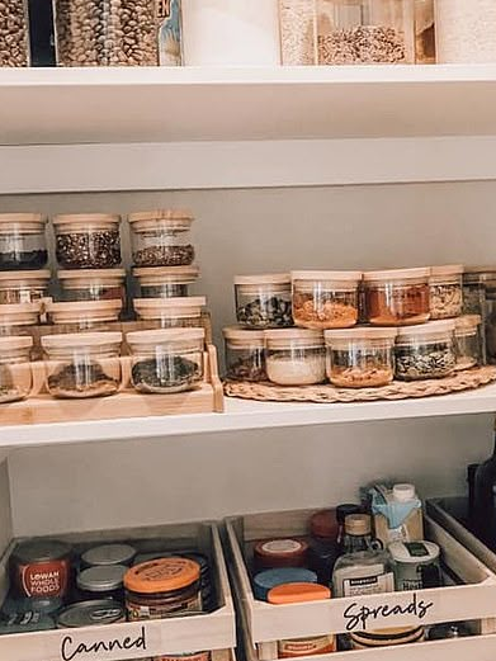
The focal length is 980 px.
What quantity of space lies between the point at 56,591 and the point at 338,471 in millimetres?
460

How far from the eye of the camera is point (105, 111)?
118 cm

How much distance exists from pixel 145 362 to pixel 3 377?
0.51ft

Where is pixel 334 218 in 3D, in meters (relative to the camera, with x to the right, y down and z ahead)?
(0.13, -0.17, 1.48)

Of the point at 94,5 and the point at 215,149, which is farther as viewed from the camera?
the point at 215,149

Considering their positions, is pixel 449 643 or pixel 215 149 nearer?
pixel 449 643

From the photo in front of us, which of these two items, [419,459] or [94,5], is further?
[419,459]

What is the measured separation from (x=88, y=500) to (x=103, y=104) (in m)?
0.61

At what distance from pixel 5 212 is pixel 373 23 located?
1.92 feet

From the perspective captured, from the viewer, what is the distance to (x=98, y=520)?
1.46 m

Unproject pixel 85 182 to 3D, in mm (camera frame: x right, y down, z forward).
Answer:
(-229, -209, 1409)

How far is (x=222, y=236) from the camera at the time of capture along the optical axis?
1460 mm

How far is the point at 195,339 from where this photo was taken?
1.13 metres

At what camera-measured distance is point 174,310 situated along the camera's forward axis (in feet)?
3.82

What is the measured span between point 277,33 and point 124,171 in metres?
0.39

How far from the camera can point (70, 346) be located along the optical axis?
1.10 metres

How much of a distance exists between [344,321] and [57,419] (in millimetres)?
354

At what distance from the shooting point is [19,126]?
4.14ft

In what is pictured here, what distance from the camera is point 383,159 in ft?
4.77

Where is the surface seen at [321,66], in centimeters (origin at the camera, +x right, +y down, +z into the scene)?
(8, -29, 108)

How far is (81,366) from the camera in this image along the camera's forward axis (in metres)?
1.10
